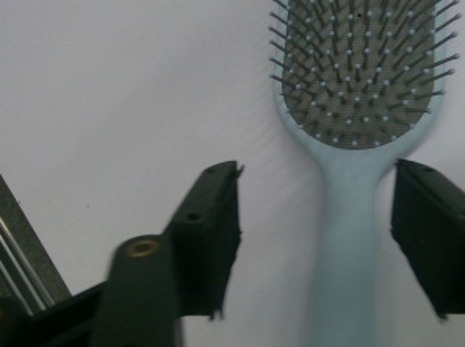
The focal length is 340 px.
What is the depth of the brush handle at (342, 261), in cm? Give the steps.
Real size ≈ 2.4 cm
Edges: (317, 261), (377, 262)
Size in the image = √((377 - 317)² + (262 - 261)²) = 60 px
Depth = focal length · real size / size in the image = 340 · 2.4 / 60 = 13.6 cm
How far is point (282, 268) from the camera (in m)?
0.159
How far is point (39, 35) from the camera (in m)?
0.194
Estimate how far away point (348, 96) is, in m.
0.146
